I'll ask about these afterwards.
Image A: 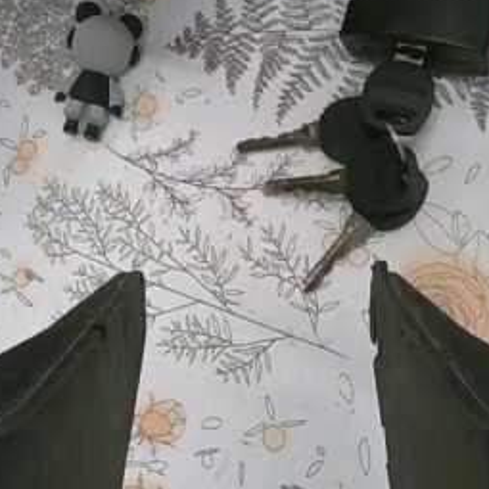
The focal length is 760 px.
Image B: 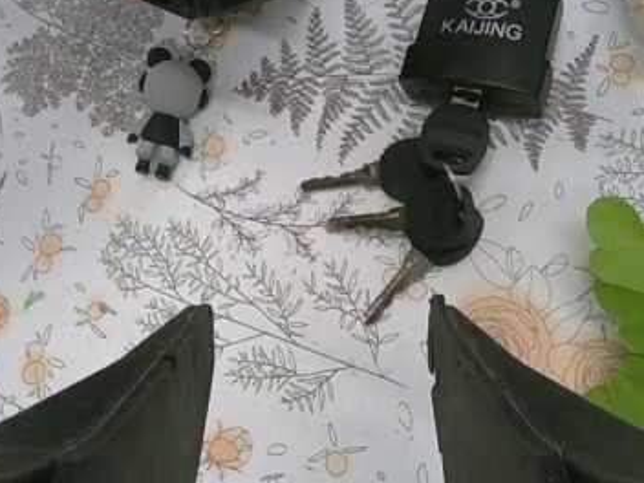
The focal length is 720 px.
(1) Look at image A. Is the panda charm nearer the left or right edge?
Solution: left
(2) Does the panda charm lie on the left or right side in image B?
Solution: left
